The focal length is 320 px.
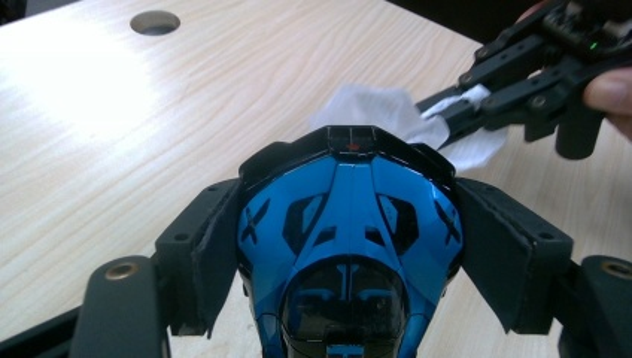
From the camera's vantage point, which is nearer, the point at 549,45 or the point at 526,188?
the point at 549,45

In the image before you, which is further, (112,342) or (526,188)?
(526,188)

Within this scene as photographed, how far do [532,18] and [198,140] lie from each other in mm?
239

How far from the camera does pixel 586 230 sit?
0.258 m

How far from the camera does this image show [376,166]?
76 mm

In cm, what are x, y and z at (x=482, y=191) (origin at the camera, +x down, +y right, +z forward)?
(0.3, 4.3, 8.4)

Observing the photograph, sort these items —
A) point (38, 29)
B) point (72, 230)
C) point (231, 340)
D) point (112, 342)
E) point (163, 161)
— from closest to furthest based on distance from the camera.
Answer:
point (112, 342) < point (231, 340) < point (72, 230) < point (163, 161) < point (38, 29)

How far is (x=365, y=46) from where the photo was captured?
0.366 metres

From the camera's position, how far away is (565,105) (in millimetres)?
161

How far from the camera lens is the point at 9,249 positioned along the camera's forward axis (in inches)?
7.59

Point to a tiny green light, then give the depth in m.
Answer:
[592,45], 0.158 m

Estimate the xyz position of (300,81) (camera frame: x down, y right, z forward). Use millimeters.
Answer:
(-96, -16, 317)

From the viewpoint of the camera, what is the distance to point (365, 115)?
176mm

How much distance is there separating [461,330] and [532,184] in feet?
0.507

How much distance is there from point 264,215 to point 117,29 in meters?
0.350

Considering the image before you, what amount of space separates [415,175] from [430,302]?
33 millimetres

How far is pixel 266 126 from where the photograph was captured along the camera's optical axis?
27.7cm

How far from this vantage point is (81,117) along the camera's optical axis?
0.841ft
